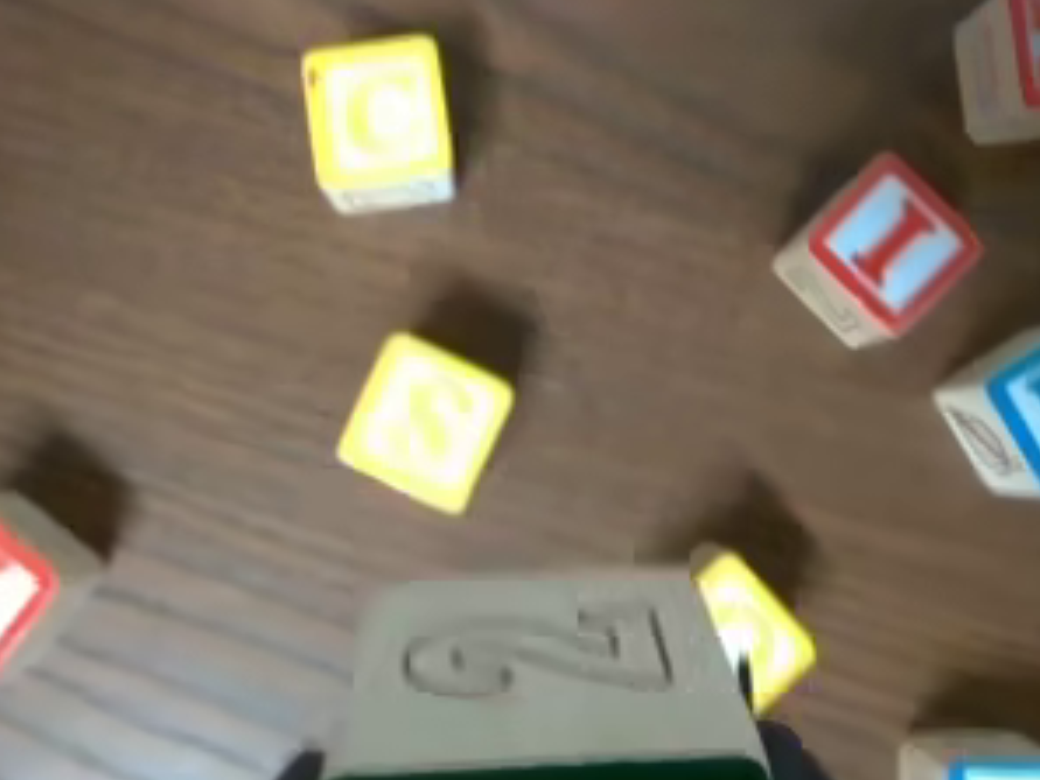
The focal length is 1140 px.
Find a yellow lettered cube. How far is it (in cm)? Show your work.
Pixel: (768, 638)
Edges: (723, 549), (789, 688)
Apparent size = sqrt((789 - 723)**2 + (688 - 549)**2) = 154 px
True size ~ 3.3 cm
Distance = focal length * true size / apparent size = 1140 * 3.3 / 154 = 24.4 cm
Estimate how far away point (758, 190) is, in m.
0.279
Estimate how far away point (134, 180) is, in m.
0.277
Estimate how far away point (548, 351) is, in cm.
27.7
